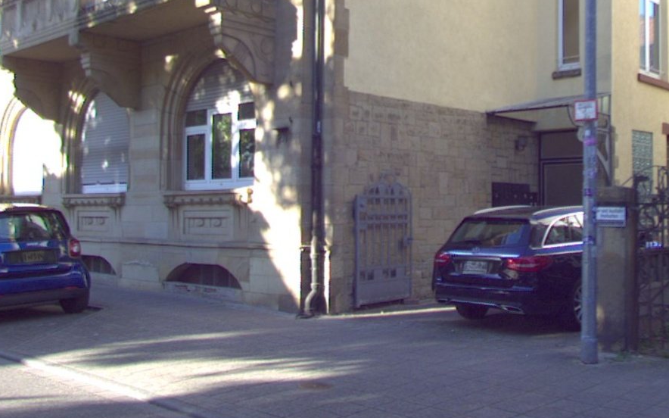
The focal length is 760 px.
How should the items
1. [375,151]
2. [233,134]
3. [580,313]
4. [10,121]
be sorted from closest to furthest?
1. [580,313]
2. [375,151]
3. [233,134]
4. [10,121]

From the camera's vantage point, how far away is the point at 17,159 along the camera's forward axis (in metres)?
18.3

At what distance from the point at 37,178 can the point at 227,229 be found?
786 centimetres

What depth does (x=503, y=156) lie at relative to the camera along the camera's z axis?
13.5m

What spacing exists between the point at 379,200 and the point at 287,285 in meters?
1.78

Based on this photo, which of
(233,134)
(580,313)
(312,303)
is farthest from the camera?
(233,134)

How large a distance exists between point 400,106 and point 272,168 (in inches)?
84.7

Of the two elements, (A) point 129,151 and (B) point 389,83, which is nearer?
(B) point 389,83

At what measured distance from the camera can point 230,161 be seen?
1205 centimetres

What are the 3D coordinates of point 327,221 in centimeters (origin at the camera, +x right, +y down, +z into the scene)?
(-8, 16, 1034)

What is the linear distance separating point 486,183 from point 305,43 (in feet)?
14.2

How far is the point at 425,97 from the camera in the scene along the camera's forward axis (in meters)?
11.7

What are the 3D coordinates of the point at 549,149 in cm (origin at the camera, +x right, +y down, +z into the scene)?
(417, -111, 1428)

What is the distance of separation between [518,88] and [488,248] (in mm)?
5726

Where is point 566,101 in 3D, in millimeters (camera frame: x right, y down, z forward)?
(4319, -1939, 13669)

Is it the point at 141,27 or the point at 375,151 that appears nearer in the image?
the point at 375,151

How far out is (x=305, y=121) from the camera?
1039 centimetres

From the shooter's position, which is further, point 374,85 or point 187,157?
point 187,157

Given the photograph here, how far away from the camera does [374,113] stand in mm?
10853

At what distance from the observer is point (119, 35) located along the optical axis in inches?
492

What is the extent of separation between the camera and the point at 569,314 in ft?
28.0

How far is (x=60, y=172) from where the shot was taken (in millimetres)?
15445

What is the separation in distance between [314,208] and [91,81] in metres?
4.84
